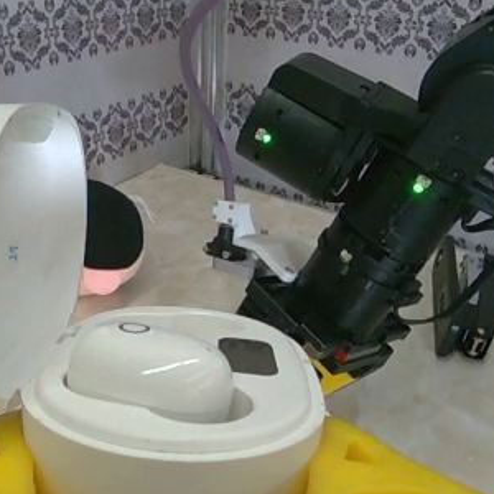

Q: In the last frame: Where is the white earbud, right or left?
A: Left.
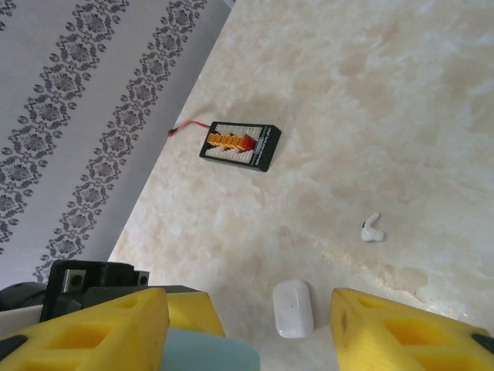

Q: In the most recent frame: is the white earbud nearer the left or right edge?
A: Right.
